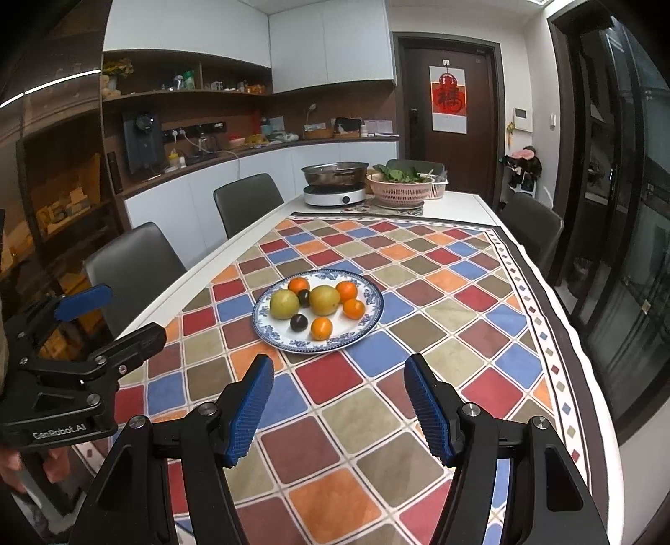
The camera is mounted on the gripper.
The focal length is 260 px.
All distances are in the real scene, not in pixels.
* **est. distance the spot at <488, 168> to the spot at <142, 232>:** 104 in.
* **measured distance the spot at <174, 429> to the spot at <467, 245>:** 27 in.
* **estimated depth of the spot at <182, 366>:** 13 in.
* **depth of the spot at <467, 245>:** 24 in.
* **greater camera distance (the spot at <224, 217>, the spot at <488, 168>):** The spot at <488, 168>.
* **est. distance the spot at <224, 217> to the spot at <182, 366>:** 29 in.
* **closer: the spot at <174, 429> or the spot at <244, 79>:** The spot at <174, 429>.
